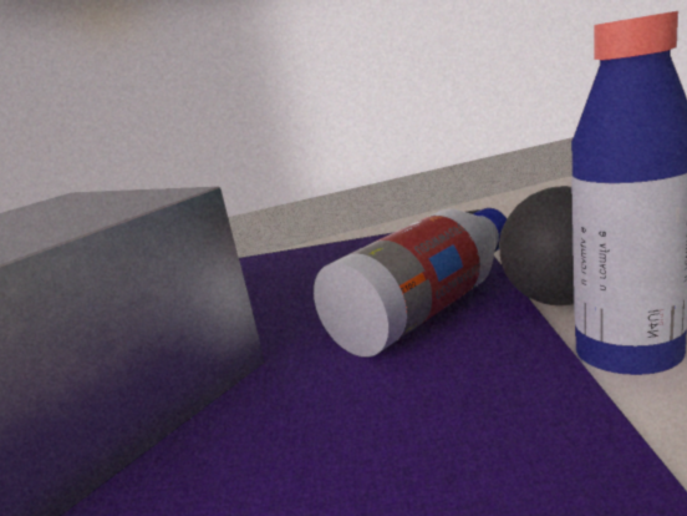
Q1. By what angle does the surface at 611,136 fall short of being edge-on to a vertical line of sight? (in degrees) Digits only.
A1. 21

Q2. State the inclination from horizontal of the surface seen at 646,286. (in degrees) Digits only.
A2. 90

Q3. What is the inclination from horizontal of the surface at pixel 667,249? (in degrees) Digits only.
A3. 90

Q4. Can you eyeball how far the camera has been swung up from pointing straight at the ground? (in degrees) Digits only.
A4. 72

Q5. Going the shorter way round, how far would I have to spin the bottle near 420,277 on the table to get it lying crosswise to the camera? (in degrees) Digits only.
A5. 46

